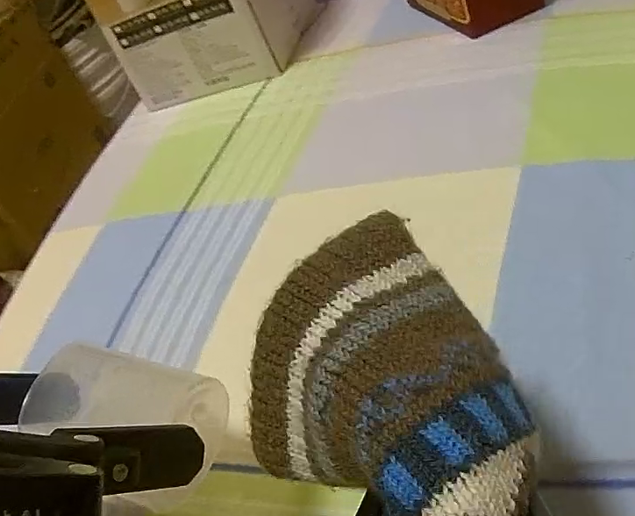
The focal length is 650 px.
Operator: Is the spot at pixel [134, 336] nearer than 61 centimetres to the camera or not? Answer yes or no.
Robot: Yes
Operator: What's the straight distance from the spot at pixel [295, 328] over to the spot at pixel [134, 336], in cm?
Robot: ~24.6 centimetres
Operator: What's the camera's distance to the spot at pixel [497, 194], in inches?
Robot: ~12.8 inches
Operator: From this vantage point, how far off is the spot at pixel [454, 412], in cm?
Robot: ~11.4 centimetres
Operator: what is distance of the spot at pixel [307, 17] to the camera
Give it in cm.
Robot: ~56.2 centimetres
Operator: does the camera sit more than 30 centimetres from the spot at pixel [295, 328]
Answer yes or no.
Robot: No
